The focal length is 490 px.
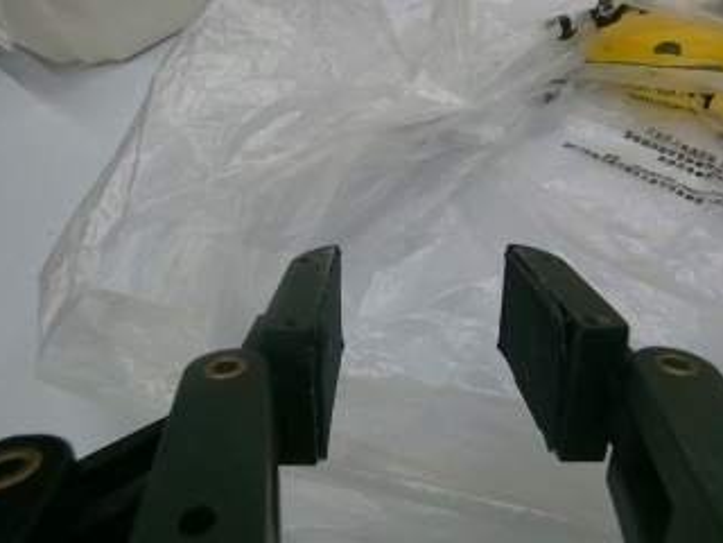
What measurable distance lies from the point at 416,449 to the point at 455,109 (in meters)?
0.120

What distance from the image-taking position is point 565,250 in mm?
180

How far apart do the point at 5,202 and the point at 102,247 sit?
183mm

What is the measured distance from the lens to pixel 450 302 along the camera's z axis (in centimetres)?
17.6

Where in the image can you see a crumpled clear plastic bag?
(369, 170)

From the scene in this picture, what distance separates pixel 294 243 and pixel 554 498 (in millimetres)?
127

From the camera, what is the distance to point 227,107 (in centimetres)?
14.5

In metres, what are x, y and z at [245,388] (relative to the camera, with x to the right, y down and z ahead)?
(-0.016, 0.016, 0.067)

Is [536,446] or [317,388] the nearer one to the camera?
[317,388]

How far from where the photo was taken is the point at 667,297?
0.528ft

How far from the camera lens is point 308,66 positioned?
6.20 inches

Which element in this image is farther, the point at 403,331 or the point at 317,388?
the point at 403,331

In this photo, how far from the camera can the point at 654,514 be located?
0.202 ft

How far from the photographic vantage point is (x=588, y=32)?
0.708 ft

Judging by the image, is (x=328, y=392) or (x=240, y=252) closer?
(x=328, y=392)

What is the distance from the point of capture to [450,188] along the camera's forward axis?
0.208 meters

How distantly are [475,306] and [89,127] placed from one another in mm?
246

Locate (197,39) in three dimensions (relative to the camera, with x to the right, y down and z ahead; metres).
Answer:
(-0.049, -0.070, 0.151)
